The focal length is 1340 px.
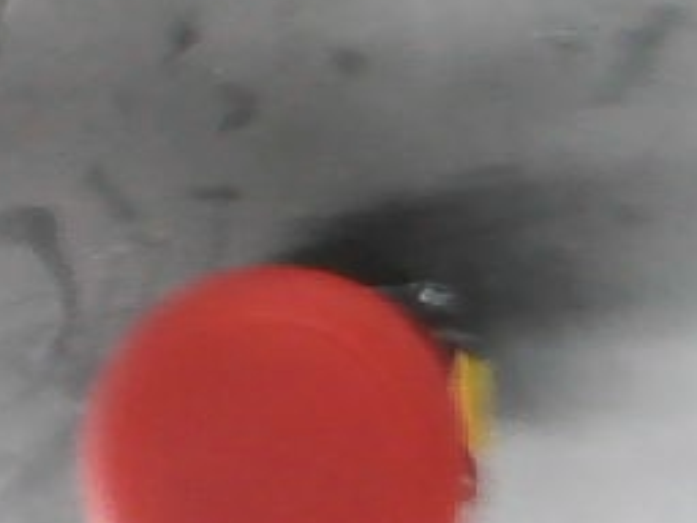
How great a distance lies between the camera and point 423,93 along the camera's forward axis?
208 mm

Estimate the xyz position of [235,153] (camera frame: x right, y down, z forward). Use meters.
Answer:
(-0.018, -0.017, 0.209)

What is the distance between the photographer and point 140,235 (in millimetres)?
210

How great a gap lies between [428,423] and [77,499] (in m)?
0.096

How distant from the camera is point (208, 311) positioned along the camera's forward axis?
0.134 metres

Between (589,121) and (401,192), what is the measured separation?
0.031m

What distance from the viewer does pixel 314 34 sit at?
0.685 ft

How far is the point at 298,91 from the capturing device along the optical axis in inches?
8.22

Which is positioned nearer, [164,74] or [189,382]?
[189,382]

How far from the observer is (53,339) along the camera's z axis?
0.693 ft

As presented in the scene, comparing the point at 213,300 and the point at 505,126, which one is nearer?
the point at 213,300

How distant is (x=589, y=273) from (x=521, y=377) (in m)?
0.019

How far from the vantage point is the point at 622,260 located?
0.206 metres

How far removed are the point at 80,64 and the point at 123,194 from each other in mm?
22

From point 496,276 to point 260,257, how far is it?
0.120 ft

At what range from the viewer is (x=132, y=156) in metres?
0.211

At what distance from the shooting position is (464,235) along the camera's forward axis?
0.679 feet

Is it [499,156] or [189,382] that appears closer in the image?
[189,382]

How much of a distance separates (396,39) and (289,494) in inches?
3.79

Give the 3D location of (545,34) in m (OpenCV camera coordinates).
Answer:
(0.031, -0.035, 0.206)

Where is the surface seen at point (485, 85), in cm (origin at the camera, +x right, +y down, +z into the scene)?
(2.1, -2.7, 20.7)
